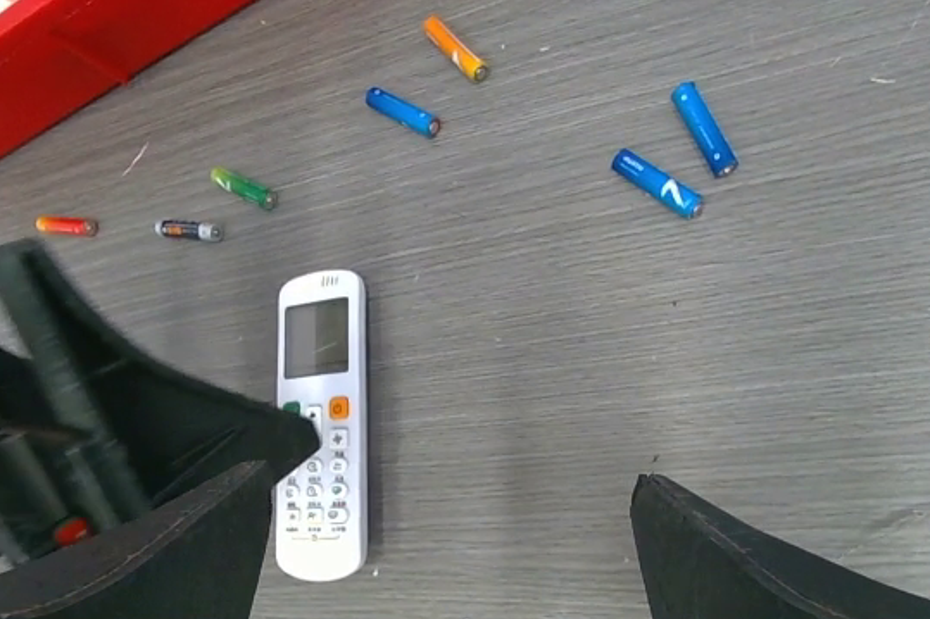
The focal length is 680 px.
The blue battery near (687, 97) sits 218 mm from the gripper's fingertips.
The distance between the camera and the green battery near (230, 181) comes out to 365 mm.
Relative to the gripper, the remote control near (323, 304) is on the left.
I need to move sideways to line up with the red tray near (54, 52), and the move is 227 mm left.
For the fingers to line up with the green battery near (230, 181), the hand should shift 124 mm left.
